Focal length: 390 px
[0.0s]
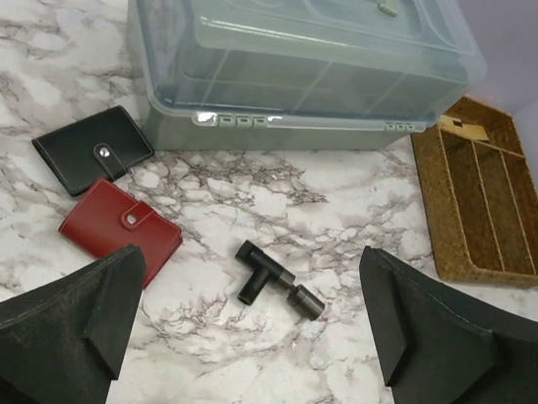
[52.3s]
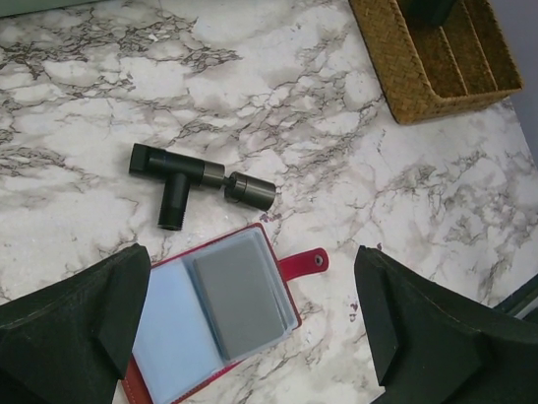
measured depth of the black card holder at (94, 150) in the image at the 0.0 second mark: 42 cm
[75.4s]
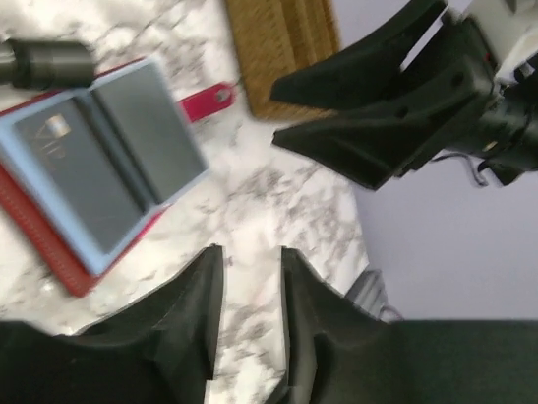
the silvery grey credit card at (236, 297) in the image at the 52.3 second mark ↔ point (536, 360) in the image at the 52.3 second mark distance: 28 cm
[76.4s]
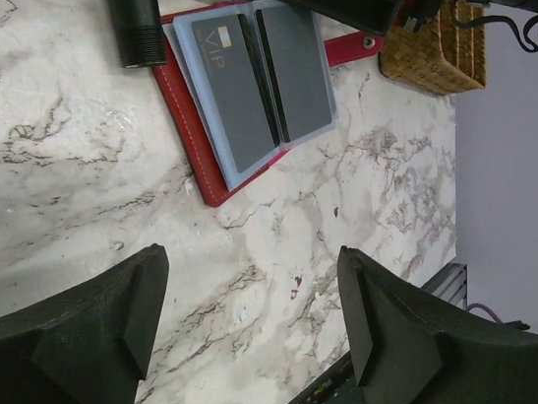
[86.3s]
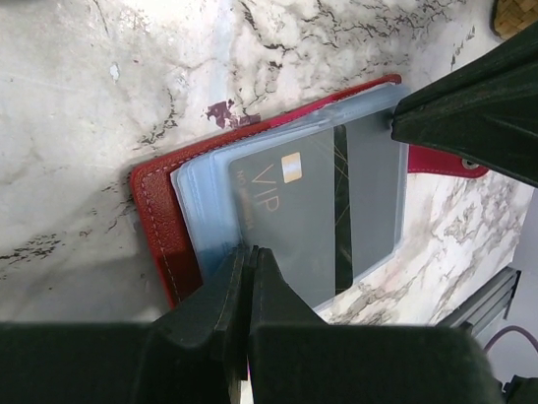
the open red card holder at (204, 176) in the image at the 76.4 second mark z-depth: 22 cm
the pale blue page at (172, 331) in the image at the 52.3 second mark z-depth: 29 cm
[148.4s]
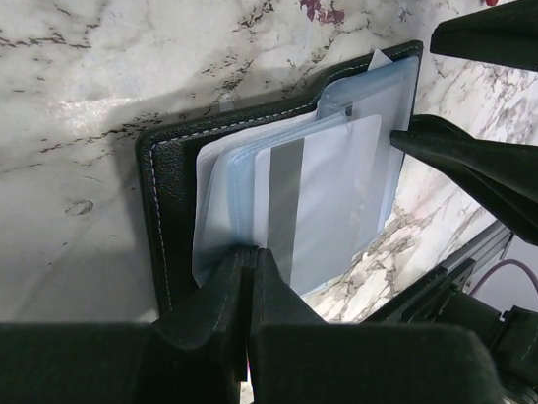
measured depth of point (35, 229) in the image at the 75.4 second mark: 20 cm
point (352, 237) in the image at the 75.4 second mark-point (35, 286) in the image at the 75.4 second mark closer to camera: point (35, 286) in the image at the 75.4 second mark
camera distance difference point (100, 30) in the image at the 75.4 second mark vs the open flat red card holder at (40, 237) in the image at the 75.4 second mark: 7 cm
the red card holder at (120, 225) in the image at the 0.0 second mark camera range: 40 cm
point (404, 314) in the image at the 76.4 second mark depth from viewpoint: 8 cm
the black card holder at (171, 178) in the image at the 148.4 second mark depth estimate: 11 cm
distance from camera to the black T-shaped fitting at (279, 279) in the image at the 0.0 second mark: 46 cm
